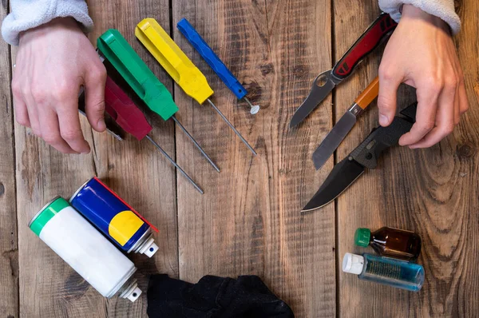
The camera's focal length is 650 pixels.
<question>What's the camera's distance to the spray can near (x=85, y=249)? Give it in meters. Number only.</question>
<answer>0.783</answer>
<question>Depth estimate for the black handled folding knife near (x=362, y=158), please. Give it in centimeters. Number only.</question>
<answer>82.5</answer>
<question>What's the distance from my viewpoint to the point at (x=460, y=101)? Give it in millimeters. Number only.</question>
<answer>746</answer>
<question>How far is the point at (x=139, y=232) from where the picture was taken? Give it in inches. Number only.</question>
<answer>31.2</answer>
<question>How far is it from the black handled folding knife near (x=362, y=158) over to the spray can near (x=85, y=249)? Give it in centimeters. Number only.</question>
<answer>35.9</answer>
